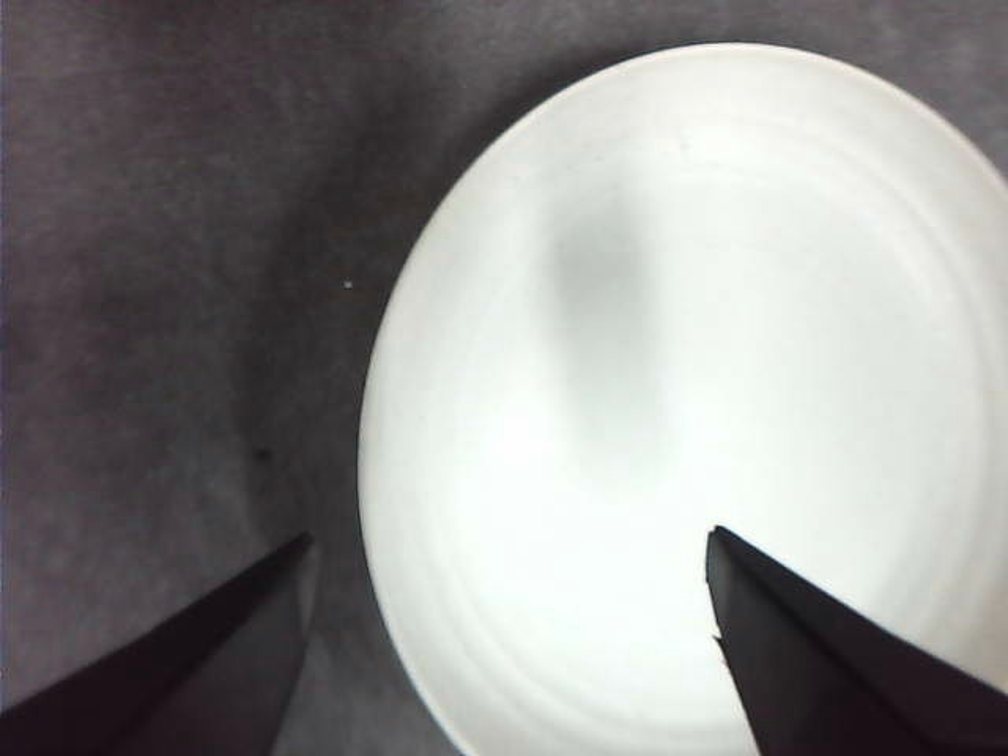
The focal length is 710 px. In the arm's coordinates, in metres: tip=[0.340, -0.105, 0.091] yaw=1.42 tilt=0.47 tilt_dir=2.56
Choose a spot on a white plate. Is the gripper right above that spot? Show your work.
White plate: pixel (704, 300)
Spot straight below the gripper: (470, 508)
Error right in the picture ≈ 0.068 m
Error up in the picture ≈ 0.057 m
Picture right, in the arm's axes = (cos(yaw), sin(yaw)) = (cos(1.42), sin(1.42)) = (0.150, 0.989)
Picture up, in the arm's axes = (-sin(yaw), cos(yaw)) = (-0.989, 0.150)
Move = error right * picture right + error up * picture up = 0.068 * (0.150, 0.989) + 0.057 * (-0.989, 0.150) = (-0.046, 0.076) m
Target = tip + move = (0.340, -0.105) + (-0.046, 0.076) = (0.294, -0.029) m
Distance to move = sqrt((-0.046)^2 + 0.076^2) = 0.089 m
Lined up (within 0.02 m)? 0.089 >= 0.02, so no
